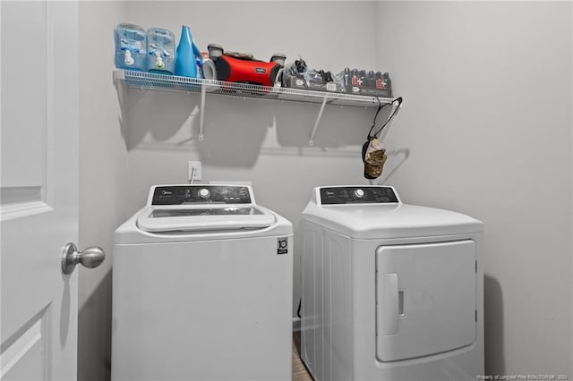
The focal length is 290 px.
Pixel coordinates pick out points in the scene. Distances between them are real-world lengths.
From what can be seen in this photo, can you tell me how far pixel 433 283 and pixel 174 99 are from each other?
180 centimetres

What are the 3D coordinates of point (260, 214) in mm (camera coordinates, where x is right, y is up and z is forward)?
(-121, -113, 1384)

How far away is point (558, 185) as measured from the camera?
3.86ft

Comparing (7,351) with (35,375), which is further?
(35,375)

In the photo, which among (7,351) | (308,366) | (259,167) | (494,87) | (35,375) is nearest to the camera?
(7,351)

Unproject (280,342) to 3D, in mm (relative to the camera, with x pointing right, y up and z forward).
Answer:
(-25, -644, 1227)

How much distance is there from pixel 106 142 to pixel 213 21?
115 centimetres

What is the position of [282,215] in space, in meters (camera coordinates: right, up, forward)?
(-0.03, -0.18, 2.14)

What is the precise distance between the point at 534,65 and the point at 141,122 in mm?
2071

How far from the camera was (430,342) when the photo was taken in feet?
4.03

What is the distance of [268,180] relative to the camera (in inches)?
82.0

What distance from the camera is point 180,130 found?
1.91 m

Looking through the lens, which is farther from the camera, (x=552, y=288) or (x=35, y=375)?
(x=552, y=288)

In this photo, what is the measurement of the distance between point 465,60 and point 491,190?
72cm

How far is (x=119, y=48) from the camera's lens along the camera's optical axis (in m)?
1.50

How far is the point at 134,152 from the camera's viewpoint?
6.02ft

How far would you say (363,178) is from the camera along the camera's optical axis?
2301 mm

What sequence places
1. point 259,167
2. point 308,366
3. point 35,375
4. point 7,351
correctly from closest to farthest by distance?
point 7,351 < point 35,375 < point 308,366 < point 259,167

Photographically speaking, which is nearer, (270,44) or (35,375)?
(35,375)

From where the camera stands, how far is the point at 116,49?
1.51 m

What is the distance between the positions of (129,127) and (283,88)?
996 millimetres

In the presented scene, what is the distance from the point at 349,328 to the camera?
1.23 metres

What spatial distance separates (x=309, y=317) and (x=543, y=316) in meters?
1.07
